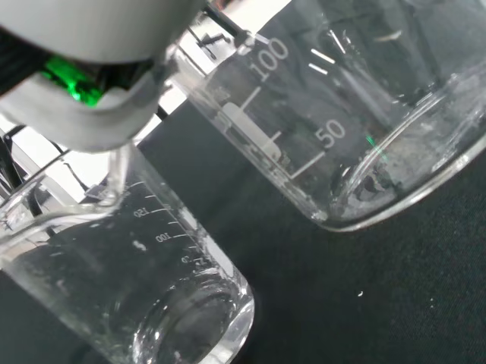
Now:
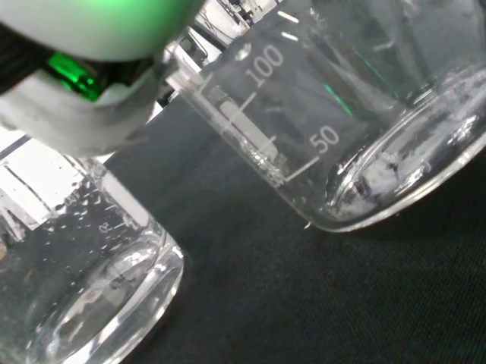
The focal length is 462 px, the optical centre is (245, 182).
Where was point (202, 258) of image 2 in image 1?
[270, 298]
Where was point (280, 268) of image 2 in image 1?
[343, 328]
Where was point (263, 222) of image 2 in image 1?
[322, 277]
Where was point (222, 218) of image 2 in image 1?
[282, 260]
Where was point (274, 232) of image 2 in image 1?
[333, 290]
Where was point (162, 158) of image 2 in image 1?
[204, 165]
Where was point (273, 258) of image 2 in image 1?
[336, 316]
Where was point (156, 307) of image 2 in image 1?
[241, 340]
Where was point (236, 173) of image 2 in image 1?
[288, 213]
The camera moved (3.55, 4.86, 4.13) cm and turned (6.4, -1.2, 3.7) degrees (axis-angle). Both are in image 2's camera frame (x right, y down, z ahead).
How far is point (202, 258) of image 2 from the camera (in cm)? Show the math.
Match in image 1: (270, 298)
Lens distortion: small
Corrected for the turn = (270, 298) rotated by (-6.4, 1.2, -3.7) degrees = (290, 353)
Parallax in y = 353 − 258 = 95 px
Pixels from centre = 353 − 182 = 171 px
Depth = (focal length × move down − pixels from centre × move ahead) / parallax = (462 × 4.86 − 171 × 4.13) / 95 = (2245.32 − 706.23) / 95 = 1539.09 / 95 = 16.2 cm
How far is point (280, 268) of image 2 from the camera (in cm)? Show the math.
Match in image 1: (343, 328)
Lens distortion: small
Corrected for the turn = (343, 328) rotated by (-6.4, 1.2, -3.7) degrees = (369, 381)
Parallax in y = 381 − 268 = 113 px
Pixels from centre = 381 − 182 = 199 px
Depth = (focal length × move down − pixels from centre × move ahead) / parallax = (462 × 4.86 − 199 × 4.13) / 113 = (2245.32 − 821.87) / 113 = 1423.45 / 113 = 12.6 cm
